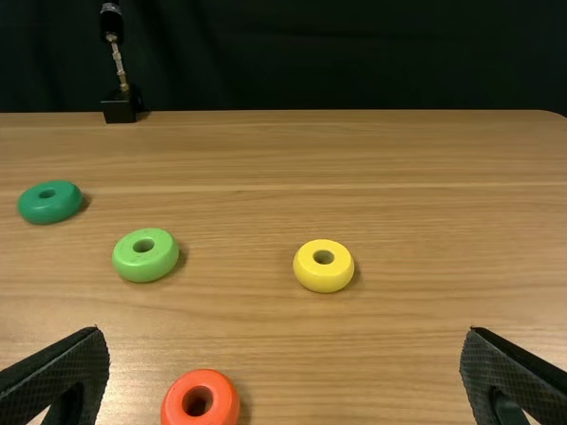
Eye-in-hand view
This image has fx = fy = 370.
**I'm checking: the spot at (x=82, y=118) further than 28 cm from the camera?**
yep

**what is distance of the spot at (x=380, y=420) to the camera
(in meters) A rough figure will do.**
0.22 m

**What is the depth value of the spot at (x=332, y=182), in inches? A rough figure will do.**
17 in

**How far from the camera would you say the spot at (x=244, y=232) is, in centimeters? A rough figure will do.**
35 cm

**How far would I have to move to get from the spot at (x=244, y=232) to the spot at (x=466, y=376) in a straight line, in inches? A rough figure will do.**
11 in

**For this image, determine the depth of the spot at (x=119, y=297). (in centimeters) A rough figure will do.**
29 cm

